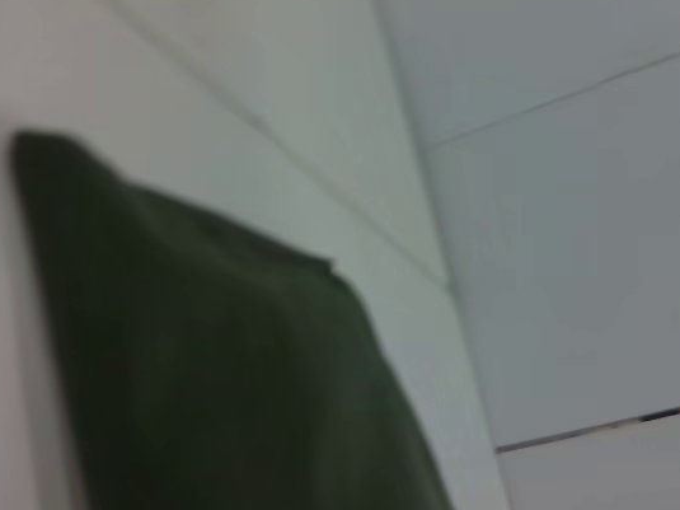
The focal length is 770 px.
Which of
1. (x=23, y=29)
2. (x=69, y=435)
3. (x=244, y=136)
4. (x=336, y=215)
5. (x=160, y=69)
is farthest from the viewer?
(x=336, y=215)

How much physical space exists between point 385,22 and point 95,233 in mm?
807

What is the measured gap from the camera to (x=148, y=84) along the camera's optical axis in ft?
1.197

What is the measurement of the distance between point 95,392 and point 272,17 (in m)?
0.395

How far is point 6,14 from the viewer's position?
288 millimetres

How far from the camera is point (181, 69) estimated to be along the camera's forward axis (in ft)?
1.327

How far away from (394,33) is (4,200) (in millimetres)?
828

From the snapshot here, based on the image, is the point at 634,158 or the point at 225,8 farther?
the point at 634,158

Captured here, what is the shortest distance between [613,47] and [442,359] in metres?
0.424

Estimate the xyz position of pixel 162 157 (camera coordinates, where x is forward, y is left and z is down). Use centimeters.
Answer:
(35.5, 8.1, -4.5)

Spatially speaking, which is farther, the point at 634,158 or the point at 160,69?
the point at 634,158

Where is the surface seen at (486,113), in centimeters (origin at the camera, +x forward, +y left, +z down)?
(94.0, -17.7, -17.1)

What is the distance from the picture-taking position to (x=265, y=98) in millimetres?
508

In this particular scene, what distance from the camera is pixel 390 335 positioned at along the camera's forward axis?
0.617m

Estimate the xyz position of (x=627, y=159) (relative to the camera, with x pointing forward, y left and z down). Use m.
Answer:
(0.862, -0.318, -0.106)

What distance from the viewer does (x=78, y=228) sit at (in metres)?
0.279

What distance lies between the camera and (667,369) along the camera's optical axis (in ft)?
2.611

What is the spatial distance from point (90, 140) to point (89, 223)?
40 millimetres

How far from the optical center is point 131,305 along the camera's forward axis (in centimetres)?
28.9

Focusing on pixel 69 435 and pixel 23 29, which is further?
pixel 23 29

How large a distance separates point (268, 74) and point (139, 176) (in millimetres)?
222

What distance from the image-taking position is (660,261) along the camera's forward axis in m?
0.823

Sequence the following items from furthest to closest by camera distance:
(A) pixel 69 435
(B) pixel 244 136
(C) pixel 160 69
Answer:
1. (B) pixel 244 136
2. (C) pixel 160 69
3. (A) pixel 69 435
